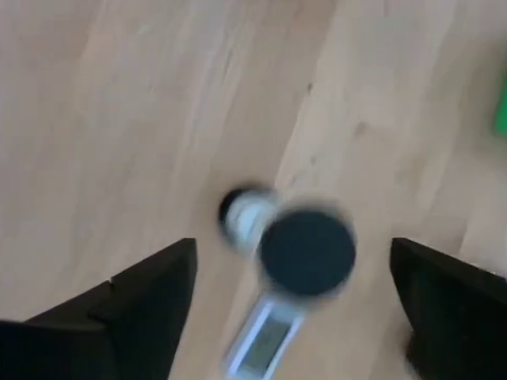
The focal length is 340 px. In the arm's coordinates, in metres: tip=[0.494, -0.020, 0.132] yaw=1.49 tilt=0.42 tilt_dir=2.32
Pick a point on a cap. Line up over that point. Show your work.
Cap: pixel (308, 252)
Spot straight below the gripper: (218, 209)
Error right in the image: about 0.021 m
Error up in the image: about -0.009 m
Image right, in the arm's axes = (cos(yaw), sin(yaw)) = (cos(1.49), sin(1.49)) = (0.081, 0.997)
Image up, in the arm's axes = (-sin(yaw), cos(yaw)) = (-0.997, 0.081)
Move = error right * image right + error up * image up = 0.021 * (0.081, 0.997) + (-0.009) * (-0.997, 0.081) = (0.011, 0.020) m
Target = tip + move = (0.494, -0.020) + (0.011, 0.020) = (0.505, 0.000) m
Distance to move = sqrt(0.011^2 + 0.020^2) = 0.023 m
Already lined up (within 0.02 m)? 0.023 >= 0.02, so no
